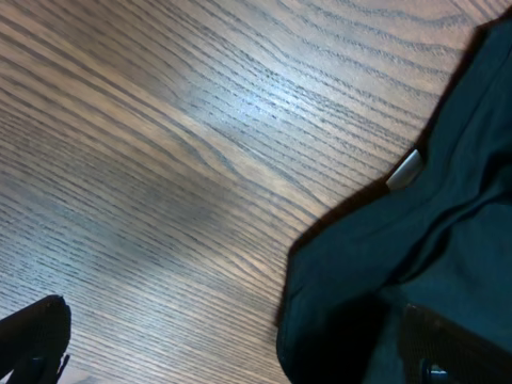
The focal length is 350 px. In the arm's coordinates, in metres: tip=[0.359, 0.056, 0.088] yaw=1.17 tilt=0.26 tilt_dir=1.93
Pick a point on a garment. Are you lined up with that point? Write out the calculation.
Garment: pixel (459, 246)
Spot straight below the gripper: (200, 206)
Offset right in the picture ≈ 0.165 m
Offset up in the picture ≈ -0.034 m
Picture right, in the arm's axes = (cos(yaw), sin(yaw)) = (cos(1.17), sin(1.17)) = (0.390, 0.921)
Picture up, in the arm's axes = (-sin(yaw), cos(yaw)) = (-0.921, 0.390)
Move = offset right * picture right + offset up * picture up = 0.165 * (0.390, 0.921) + (-0.034) * (-0.921, 0.390) = (0.096, 0.139) m
New position = tip + move = (0.359, 0.056) + (0.096, 0.139) = (0.455, 0.195) m
Length of the move = sqrt(0.096^2 + 0.139^2) = 0.169 m
Lined up (within 0.02 m)? 0.169 >= 0.02, so no
